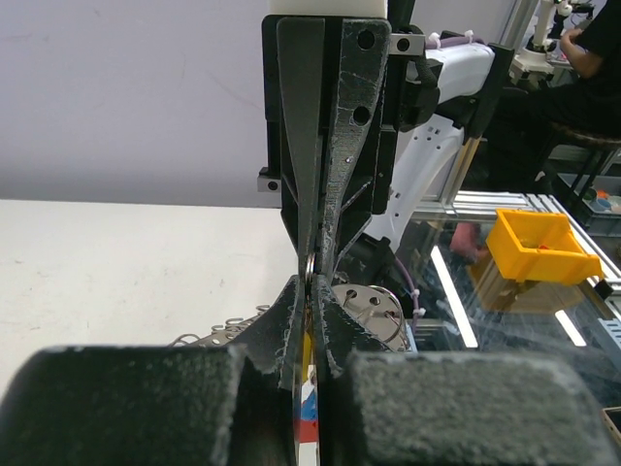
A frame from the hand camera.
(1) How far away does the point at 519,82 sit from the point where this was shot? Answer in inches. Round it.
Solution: 70 in
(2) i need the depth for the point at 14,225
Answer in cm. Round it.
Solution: 67 cm
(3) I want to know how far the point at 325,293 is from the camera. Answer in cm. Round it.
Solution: 12 cm
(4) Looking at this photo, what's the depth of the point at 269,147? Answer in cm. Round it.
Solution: 22 cm
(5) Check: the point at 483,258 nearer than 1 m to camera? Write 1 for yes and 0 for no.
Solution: 1
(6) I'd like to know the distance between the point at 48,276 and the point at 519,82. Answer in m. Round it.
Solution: 2.00 m
